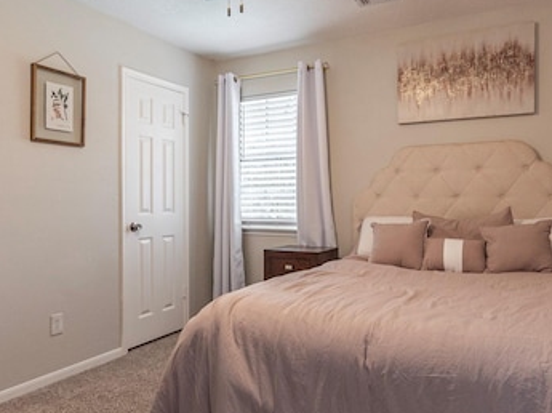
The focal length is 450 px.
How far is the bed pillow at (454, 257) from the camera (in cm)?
262.7
